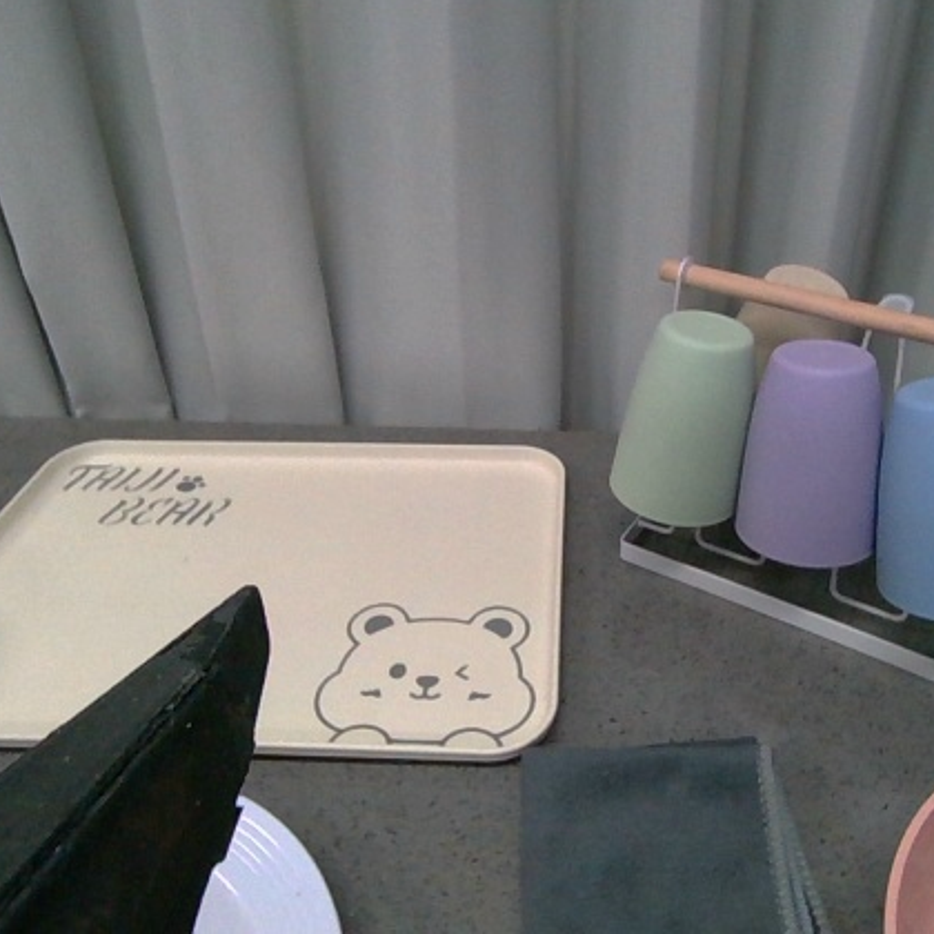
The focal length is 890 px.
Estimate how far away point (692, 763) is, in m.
0.415
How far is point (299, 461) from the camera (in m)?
0.670
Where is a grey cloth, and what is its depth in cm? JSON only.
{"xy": [659, 832], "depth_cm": 38.9}
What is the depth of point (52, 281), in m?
0.645
